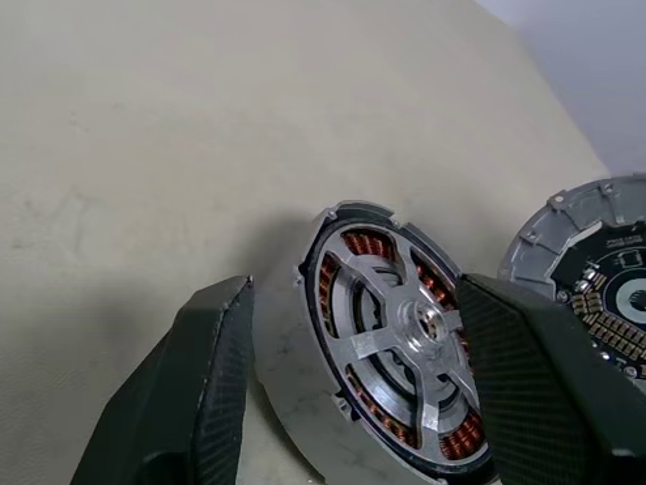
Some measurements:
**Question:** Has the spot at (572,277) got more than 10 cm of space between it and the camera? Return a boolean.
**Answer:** true

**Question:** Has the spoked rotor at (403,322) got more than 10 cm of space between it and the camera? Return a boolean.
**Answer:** true

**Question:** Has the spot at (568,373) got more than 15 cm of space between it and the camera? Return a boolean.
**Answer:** false

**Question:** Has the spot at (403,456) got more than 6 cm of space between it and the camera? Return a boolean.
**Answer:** true

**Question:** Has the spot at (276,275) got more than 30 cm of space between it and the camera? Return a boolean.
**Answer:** false

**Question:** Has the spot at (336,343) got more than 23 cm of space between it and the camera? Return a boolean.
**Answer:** false

